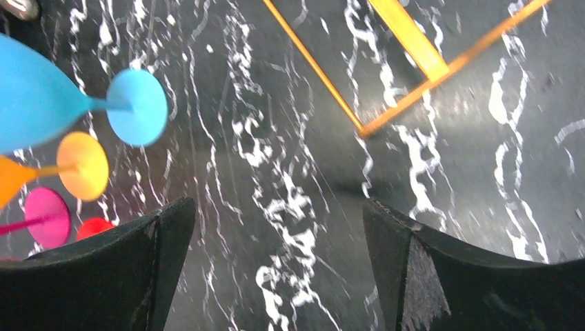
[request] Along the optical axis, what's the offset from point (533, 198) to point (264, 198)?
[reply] 63 mm
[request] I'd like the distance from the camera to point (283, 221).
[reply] 257 mm
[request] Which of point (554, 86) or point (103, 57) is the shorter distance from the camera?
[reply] point (554, 86)
